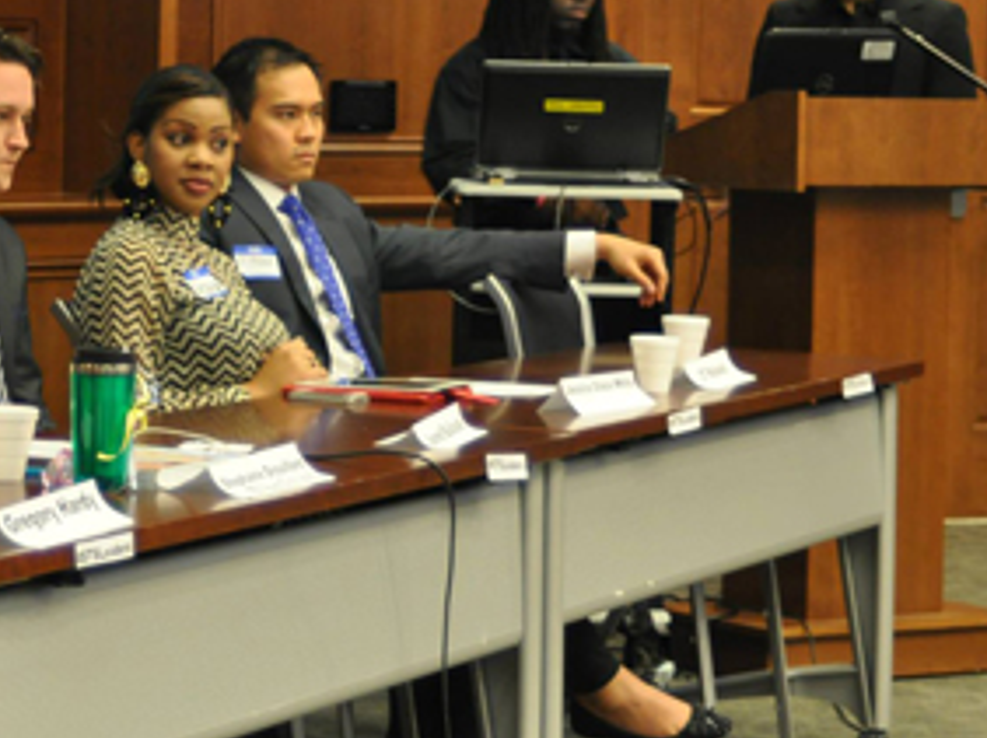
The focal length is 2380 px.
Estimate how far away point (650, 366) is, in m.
3.807
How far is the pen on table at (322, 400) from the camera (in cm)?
370.3
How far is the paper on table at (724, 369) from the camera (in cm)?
404.5
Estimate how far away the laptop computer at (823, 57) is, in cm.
519.5
